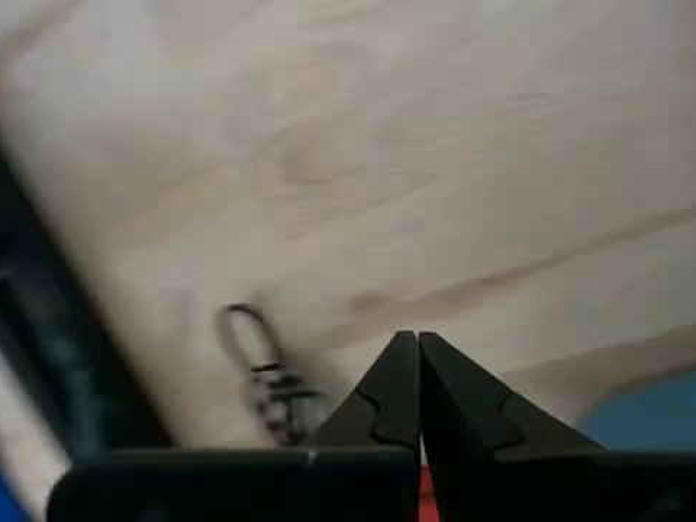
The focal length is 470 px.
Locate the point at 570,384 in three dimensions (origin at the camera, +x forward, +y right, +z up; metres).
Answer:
(0.212, 0.104, -0.058)

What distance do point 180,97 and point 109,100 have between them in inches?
1.86

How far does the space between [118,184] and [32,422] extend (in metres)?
0.234

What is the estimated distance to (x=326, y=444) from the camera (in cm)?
5.8

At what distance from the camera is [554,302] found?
0.663ft

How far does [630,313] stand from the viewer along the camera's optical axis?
19.3cm

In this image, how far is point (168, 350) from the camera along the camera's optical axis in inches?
11.86

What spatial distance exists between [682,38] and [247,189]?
194 mm

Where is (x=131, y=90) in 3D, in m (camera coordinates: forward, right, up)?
(0.251, -0.113, 0.089)

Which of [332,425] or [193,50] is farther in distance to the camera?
[193,50]

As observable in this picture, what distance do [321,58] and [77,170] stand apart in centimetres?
16.8

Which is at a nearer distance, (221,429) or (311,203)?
(311,203)

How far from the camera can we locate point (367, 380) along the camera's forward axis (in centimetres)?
7.9

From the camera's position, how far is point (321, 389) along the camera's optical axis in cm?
26.3

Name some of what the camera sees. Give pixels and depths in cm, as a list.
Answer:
- metal clasp (258, 369): 27.5 cm

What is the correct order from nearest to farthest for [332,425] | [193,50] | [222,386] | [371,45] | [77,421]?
[332,425] → [371,45] → [193,50] → [222,386] → [77,421]

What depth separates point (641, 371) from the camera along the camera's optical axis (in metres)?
0.199

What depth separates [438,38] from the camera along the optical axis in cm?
18.6
